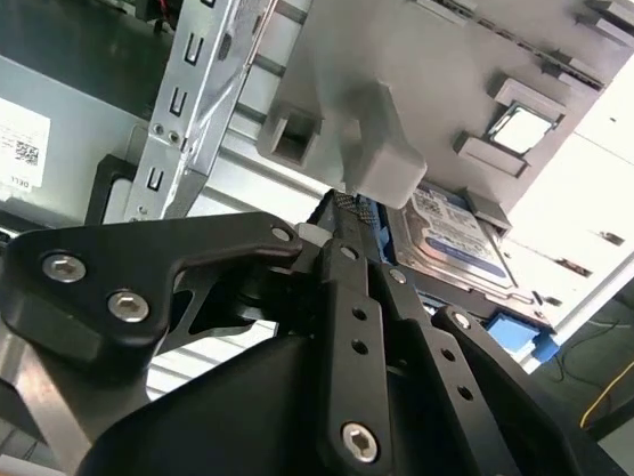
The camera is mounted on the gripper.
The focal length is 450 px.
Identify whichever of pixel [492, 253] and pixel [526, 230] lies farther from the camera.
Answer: pixel [526, 230]
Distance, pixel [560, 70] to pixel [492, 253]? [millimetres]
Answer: 133
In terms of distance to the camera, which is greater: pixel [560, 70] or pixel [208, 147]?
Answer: pixel [208, 147]
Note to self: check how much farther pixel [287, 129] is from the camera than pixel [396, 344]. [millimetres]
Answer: 237
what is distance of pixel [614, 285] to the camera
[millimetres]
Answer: 429
